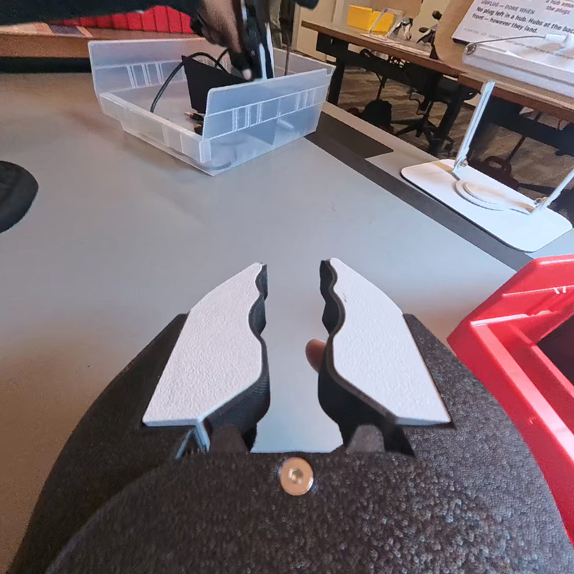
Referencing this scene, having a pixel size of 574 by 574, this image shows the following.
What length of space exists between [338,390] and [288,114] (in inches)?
17.86

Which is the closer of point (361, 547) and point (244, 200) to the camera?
point (361, 547)

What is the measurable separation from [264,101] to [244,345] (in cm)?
38.2

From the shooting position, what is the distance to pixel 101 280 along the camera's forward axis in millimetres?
238

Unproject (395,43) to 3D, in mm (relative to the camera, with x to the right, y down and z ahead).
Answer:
(644, -1439, 1585)

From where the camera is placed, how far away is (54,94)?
0.49 m

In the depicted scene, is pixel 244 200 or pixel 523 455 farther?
pixel 244 200

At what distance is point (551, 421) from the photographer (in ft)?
0.46

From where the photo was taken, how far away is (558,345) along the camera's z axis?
217 mm

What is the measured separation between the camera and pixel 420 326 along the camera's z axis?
0.09 m

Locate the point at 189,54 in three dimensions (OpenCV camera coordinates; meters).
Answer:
(-0.158, -0.378, 0.449)

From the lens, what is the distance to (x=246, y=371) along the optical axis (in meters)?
0.07

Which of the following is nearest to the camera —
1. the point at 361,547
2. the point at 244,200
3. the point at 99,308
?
the point at 361,547

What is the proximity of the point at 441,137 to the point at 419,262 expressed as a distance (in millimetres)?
1922

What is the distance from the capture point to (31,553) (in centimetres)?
4.6

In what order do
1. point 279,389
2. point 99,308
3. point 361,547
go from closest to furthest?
1. point 361,547
2. point 279,389
3. point 99,308

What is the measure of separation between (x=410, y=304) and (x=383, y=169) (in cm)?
28.9

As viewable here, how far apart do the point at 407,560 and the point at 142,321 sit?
218 mm

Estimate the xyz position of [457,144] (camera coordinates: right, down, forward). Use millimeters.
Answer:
(1719, -1429, 2677)

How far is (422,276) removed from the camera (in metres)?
0.28

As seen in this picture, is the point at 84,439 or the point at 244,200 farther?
the point at 244,200

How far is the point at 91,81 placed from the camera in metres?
0.55

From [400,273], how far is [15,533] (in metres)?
0.32
